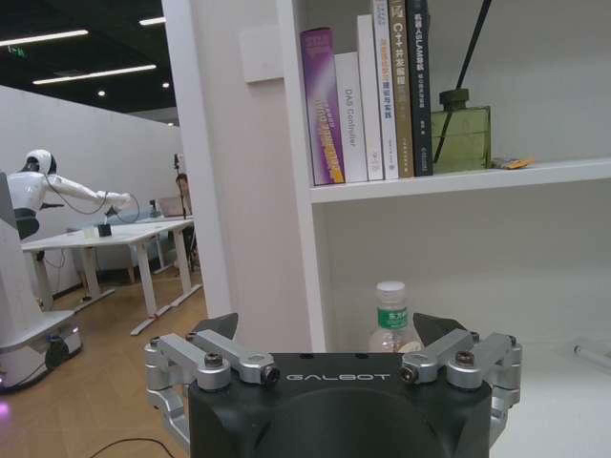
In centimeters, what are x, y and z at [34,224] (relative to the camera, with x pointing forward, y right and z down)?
(240.2, -175.1, -5.9)

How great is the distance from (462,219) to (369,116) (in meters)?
0.304

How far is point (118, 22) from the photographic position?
5402mm

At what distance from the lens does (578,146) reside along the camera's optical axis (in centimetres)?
63.7

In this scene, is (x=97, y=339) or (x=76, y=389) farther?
(x=97, y=339)

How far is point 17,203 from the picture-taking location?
2355 mm

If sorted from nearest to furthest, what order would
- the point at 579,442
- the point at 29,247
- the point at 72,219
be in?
the point at 579,442 < the point at 29,247 < the point at 72,219

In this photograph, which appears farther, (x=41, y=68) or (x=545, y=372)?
(x=41, y=68)

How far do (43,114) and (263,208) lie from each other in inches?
165.60

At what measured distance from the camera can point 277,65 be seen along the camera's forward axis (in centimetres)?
67.2

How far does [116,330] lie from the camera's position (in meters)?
2.946

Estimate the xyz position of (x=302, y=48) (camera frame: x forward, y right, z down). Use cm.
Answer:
(48.9, -0.6, -24.3)

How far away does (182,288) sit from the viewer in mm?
3871

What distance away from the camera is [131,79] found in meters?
5.603

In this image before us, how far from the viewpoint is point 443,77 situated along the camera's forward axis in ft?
2.102

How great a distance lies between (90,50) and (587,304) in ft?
22.175

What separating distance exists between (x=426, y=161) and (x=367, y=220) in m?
0.224

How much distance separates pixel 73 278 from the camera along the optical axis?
409.2 centimetres

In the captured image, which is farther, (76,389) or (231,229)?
(76,389)

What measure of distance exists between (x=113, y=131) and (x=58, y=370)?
126.03 inches

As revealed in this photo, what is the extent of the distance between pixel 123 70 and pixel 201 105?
5.846 meters

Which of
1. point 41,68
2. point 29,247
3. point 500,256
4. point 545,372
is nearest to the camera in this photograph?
point 545,372

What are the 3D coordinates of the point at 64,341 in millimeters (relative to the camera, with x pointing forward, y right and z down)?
(2447, -1589, 705)
